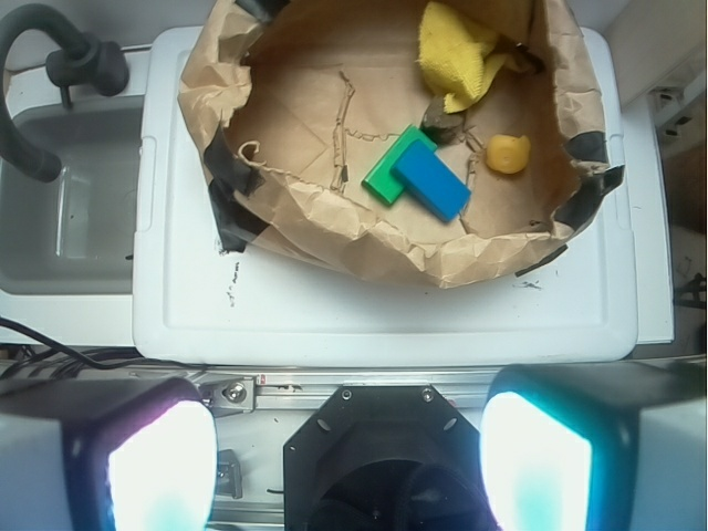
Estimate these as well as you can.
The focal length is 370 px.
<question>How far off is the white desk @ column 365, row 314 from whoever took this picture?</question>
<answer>about 11.4 inches</answer>
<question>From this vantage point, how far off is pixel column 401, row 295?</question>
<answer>about 11.4 inches</answer>
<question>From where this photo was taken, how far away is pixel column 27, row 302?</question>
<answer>about 12.6 inches</answer>
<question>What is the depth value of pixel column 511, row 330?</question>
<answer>about 11.3 inches</answer>
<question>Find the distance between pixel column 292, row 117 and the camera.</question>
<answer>about 12.0 inches</answer>
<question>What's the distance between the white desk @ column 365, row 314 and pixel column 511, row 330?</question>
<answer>about 4.6 inches</answer>
